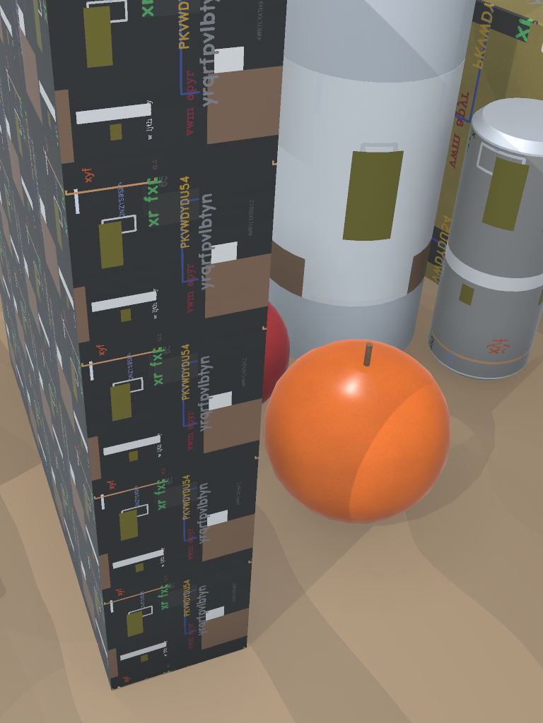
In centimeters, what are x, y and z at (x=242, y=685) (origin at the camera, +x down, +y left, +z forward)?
(11.9, 1.1, 35.2)

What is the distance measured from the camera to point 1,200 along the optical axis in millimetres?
360

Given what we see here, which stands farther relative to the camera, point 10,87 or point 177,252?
point 10,87

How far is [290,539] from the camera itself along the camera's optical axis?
407mm

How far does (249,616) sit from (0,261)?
0.611 ft

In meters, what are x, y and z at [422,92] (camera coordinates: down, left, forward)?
(-0.114, -0.064, 0.406)

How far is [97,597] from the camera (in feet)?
1.07

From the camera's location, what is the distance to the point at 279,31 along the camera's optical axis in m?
0.21

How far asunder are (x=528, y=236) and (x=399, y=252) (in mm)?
60

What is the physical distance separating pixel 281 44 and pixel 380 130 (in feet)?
0.67

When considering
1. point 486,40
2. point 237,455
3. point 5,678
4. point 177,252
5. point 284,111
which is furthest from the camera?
point 486,40

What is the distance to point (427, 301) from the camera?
0.55m

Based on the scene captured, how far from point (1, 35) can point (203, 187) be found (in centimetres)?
8.2

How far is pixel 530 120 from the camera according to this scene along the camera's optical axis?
0.43 m

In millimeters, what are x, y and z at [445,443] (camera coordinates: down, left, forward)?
(33, -71, 390)

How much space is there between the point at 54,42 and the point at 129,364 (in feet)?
0.29

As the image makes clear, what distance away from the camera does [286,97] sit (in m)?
0.42

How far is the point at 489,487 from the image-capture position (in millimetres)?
436

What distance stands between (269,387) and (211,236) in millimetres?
206

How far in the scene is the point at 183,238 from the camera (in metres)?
0.24

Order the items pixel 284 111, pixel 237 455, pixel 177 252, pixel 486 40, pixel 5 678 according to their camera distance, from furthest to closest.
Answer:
1. pixel 486 40
2. pixel 284 111
3. pixel 5 678
4. pixel 237 455
5. pixel 177 252

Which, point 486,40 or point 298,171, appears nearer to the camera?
point 298,171

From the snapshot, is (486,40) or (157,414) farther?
(486,40)
